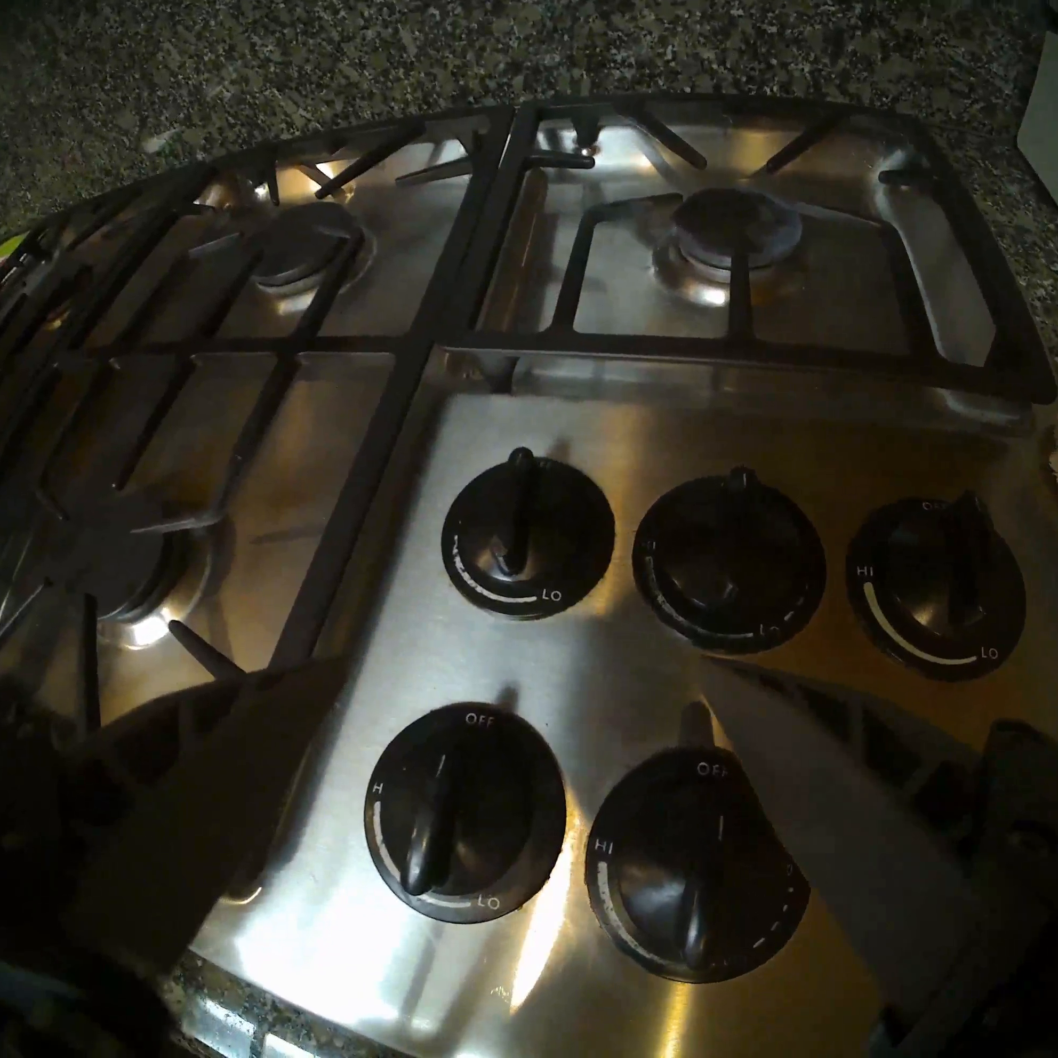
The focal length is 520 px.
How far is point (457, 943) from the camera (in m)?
0.148
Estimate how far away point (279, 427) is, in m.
0.289
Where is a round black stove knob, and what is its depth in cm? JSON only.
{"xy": [463, 795], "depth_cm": 15.6}
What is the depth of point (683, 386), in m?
0.222
